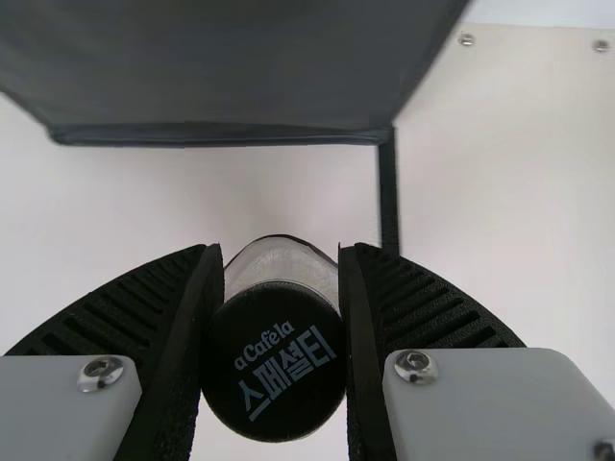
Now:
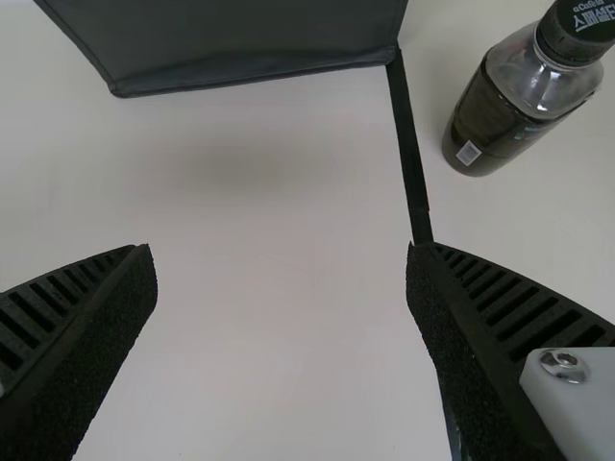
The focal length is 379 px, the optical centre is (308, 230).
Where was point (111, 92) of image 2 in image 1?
[51, 138]
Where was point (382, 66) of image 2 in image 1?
[374, 146]
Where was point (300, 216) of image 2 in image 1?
hidden
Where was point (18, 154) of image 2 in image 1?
out of view
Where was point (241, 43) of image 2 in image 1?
[212, 114]
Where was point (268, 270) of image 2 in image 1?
hidden
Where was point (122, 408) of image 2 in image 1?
out of view
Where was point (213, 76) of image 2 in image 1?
[177, 136]
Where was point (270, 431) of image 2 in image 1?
out of view
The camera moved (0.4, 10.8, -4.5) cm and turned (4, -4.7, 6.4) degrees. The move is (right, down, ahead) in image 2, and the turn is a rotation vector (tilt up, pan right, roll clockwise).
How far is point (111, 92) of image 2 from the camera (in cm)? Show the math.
Match in image 1: (51, 138)
Lens distortion: small
Without the rotation = (51, 138) rotated by (-4, 4.7, -6.4) degrees = (90, 195)
Parallax in y = 195 − 92 = 103 px
Pixels from centre = 195 − 230 = -35 px
Depth = (focal length × move down − pixels from centre × move ahead) / parallax = (379 × 10.8 − (-35) × (-4.5)) / 103 = (4093.2 − 157.5) / 103 = 3935.7 / 103 = 38.2 cm
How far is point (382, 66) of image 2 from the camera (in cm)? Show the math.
Match in image 1: (374, 146)
Lens distortion: small
Without the rotation = (374, 146) rotated by (-4, 4.7, -6.4) degrees = (397, 164)
Parallax in y = 164 − 66 = 98 px
Pixels from centre = 164 − 230 = -66 px
Depth = (focal length × move down − pixels from centre × move ahead) / parallax = (379 × 10.8 − (-66) × (-4.5)) / 98 = (4093.2 − 297) / 98 = 3796.2 / 98 = 38.7 cm
